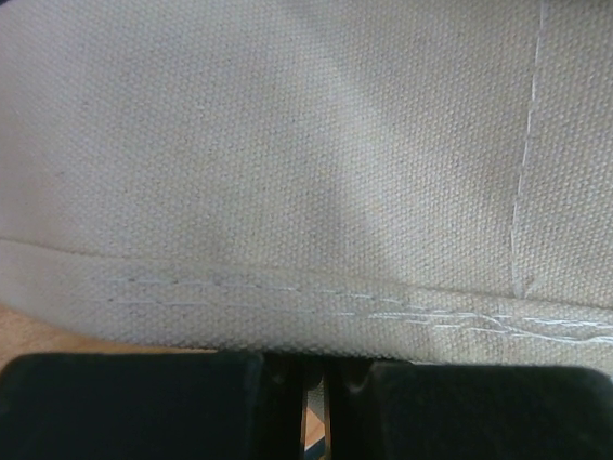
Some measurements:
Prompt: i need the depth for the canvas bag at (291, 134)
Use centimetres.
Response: around 7.0 cm

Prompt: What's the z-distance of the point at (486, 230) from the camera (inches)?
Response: around 2.9 in

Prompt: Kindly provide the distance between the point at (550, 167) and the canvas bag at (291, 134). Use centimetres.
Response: around 4.4 cm

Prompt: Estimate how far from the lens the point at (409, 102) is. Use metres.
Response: around 0.072 m

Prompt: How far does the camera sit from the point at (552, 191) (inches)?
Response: around 2.8 in

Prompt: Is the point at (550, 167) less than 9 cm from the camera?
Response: yes

